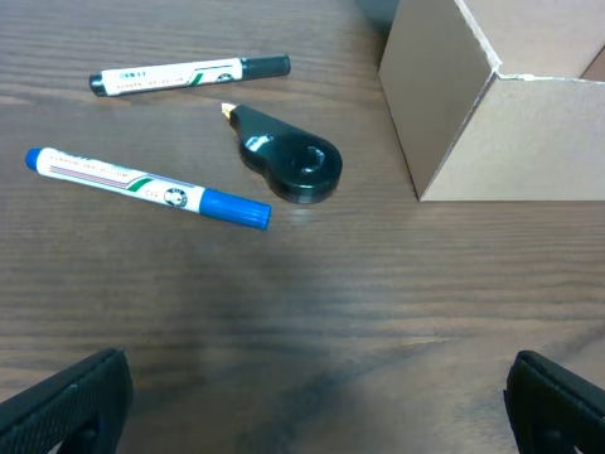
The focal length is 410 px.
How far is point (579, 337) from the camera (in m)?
0.229
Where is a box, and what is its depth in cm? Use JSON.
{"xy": [552, 96], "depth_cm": 19.6}
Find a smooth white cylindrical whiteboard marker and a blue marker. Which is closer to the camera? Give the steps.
Smooth white cylindrical whiteboard marker: pixel (115, 82), depth ≈ 26.9 cm
Blue marker: pixel (69, 168), depth ≈ 22.5 cm
Depths: 22.5 < 26.9
Closer to the camera: blue marker
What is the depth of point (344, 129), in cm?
29.5
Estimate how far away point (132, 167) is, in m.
0.249
